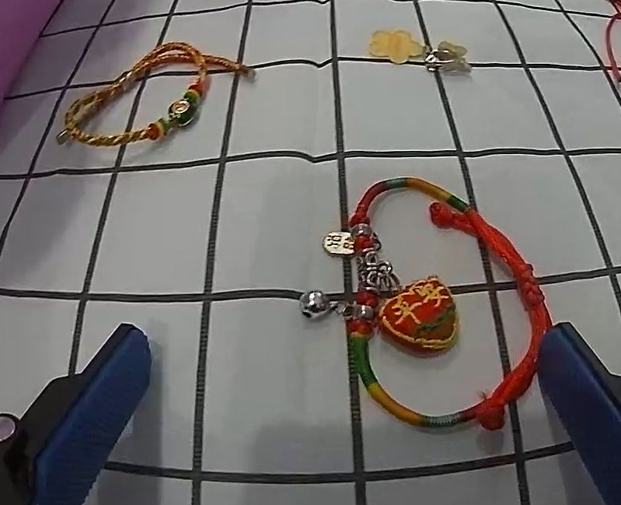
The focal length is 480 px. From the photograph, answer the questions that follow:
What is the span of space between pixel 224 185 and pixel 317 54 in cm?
6.9

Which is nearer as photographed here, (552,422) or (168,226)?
(552,422)

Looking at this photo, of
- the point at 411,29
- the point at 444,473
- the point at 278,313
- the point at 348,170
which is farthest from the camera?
the point at 411,29

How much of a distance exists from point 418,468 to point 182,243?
8.8 centimetres

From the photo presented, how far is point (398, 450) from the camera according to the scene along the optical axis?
10.4cm

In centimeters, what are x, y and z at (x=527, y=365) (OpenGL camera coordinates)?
(5.4, -3.0, -11.0)

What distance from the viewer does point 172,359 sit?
119 mm

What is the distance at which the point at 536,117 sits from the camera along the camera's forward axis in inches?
6.02

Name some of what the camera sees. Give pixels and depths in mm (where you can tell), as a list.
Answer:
- red cord bracelet (438, 302)
- checked tablecloth (267, 127): 156 mm

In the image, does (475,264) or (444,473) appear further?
(475,264)

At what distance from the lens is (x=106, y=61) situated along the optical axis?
0.182 m

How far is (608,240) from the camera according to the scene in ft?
0.417

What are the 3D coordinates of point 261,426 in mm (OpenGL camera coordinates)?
(-12, -42, -109)

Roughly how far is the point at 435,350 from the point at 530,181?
0.065 meters

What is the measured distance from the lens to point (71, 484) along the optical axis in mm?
73

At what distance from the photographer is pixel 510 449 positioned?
0.102 m

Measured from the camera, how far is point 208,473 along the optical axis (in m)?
0.104

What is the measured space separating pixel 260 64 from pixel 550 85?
114 mm
